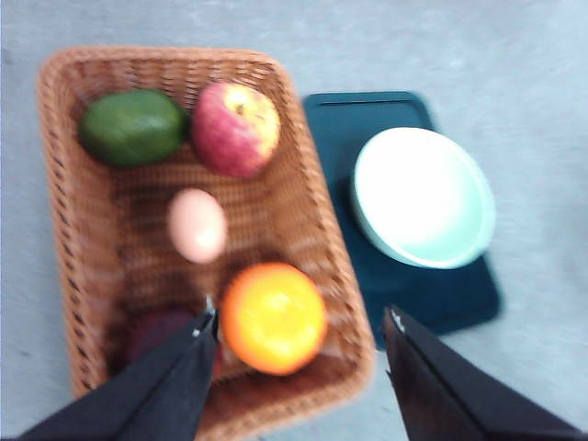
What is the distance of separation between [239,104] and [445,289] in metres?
0.272

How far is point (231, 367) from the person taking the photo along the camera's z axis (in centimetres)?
32.9

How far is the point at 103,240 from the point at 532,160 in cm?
50.2

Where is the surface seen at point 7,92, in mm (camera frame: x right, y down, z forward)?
(-253, -108, 355)

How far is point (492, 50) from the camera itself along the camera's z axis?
1.925 ft

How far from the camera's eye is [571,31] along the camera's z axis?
671 mm

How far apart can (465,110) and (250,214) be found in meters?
0.321

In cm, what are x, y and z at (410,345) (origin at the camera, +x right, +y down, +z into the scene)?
(2.5, 3.1, 10.2)

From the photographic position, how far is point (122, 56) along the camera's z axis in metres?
0.330

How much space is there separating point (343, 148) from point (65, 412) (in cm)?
39.6

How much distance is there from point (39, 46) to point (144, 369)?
401mm

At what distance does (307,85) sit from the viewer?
0.460 meters

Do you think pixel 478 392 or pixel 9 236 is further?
pixel 9 236

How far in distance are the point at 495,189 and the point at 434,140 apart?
0.134 metres

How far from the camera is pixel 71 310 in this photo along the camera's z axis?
259mm

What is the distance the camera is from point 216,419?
27.2 cm

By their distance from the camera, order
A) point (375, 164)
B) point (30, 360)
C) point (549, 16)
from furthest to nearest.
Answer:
point (549, 16), point (375, 164), point (30, 360)

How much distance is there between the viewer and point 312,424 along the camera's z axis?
346 mm

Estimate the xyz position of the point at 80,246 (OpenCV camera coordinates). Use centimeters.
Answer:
(-14.9, 1.8, 27.8)

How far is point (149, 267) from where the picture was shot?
333 mm

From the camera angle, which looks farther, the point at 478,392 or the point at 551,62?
the point at 551,62

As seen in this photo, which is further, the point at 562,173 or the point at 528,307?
the point at 562,173

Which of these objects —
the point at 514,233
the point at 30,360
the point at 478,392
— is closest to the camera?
the point at 478,392
